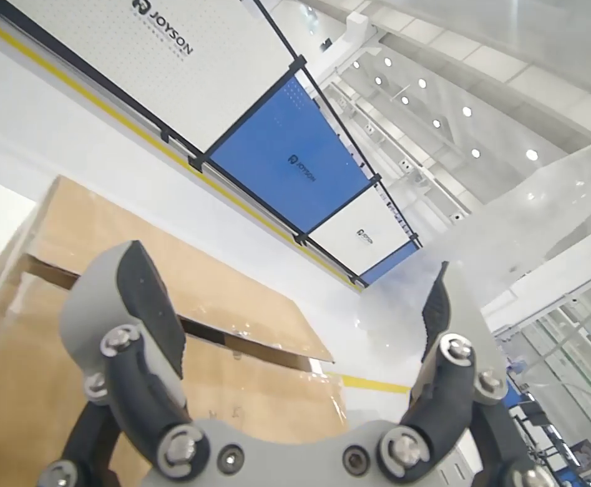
Q1. What distance is the box located at (12, 357) from the camera at?
A1. Estimated at 0.12 m.

Q2. What distance is the surface at (329, 158) from the camera at?
A2. Estimated at 2.86 m.

Q3. What distance is the surface at (523, 68) from the camera at?
A3. Estimated at 4.56 m.

Q4. What distance is the surface at (277, 28) from the camera at?
A4. Estimated at 1.99 m.

Q5. What distance is the surface at (586, 446) from the camera at?
A5. Estimated at 4.51 m.

Q6. What distance is the surface at (314, 338) from the camera at?
A6. Estimated at 0.37 m.

Q7. Say the depth of the surface at (254, 40).
A7. It's 1.98 m away.

Q8. what is distance of the surface at (261, 203) to the camera
A8. 3.03 m from the camera.

